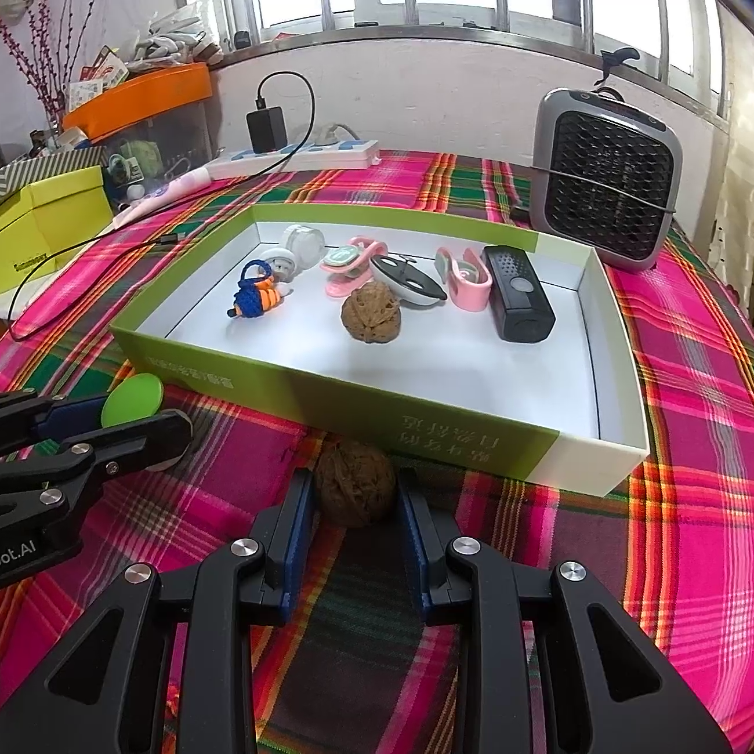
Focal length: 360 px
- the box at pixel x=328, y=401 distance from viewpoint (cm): 13
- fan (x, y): x=608, y=179
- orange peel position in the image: not found
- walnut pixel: x=372, y=314
